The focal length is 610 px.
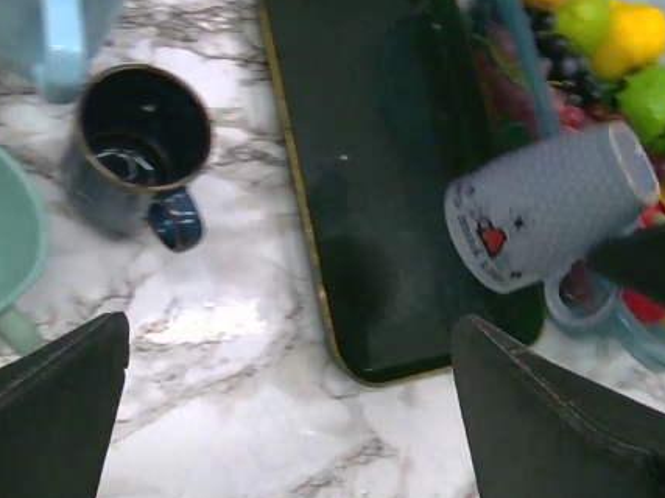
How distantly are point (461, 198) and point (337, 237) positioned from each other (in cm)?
10.6

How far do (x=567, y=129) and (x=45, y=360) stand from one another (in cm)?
41.0

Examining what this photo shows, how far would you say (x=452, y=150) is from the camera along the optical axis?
0.475m

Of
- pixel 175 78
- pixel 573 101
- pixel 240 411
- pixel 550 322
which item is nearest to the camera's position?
pixel 175 78

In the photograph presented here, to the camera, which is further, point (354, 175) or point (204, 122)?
point (354, 175)

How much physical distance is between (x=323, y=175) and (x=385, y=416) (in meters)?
0.163

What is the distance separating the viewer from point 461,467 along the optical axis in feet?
1.330

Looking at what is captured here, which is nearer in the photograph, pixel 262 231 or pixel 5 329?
pixel 5 329

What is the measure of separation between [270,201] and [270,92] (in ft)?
0.258

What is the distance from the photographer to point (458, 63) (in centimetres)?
48.9

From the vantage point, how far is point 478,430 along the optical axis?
0.127 meters

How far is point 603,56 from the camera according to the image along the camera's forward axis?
53.8 cm

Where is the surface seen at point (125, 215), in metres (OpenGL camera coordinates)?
(-0.103, 0.017, -0.299)

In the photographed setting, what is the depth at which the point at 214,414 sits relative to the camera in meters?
0.336

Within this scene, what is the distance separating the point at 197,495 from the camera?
0.320 meters

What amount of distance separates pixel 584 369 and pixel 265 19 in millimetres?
356

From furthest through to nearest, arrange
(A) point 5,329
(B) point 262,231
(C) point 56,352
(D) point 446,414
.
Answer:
1. (D) point 446,414
2. (B) point 262,231
3. (A) point 5,329
4. (C) point 56,352

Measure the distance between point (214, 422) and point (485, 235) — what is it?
0.177m

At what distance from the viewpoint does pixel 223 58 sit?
0.400 metres

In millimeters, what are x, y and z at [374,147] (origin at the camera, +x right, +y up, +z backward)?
(30, 73, -439)

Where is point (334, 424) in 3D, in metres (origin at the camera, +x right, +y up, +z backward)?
(0.001, -0.106, -0.369)

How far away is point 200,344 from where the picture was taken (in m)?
0.342

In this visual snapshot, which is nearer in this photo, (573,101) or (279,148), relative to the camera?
(279,148)
